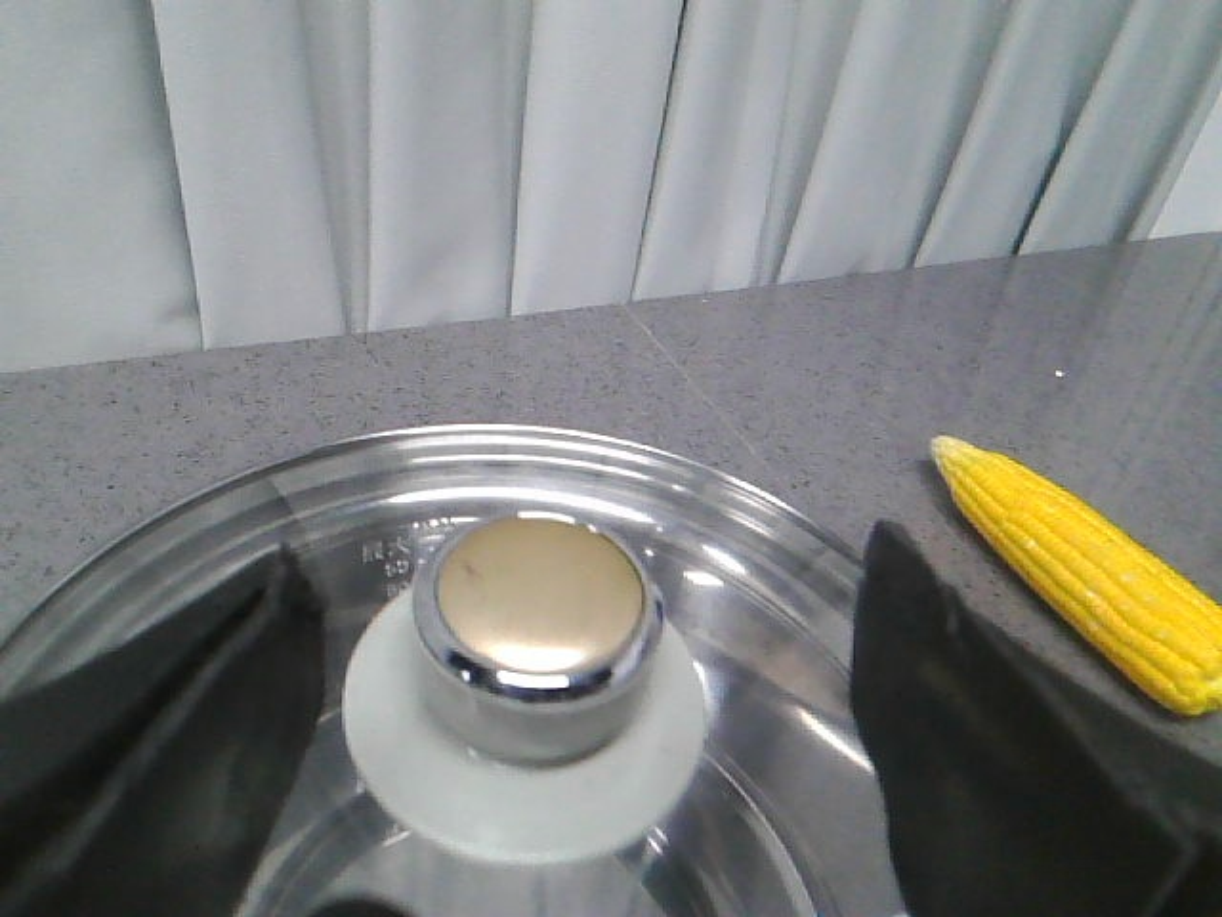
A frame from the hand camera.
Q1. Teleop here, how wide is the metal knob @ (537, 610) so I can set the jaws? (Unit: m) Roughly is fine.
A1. 0.04 m.

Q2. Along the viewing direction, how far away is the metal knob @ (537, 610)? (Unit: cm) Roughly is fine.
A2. 17 cm.

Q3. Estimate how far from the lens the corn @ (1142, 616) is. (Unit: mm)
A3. 411 mm.

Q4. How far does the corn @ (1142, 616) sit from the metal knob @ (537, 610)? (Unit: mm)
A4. 349 mm.

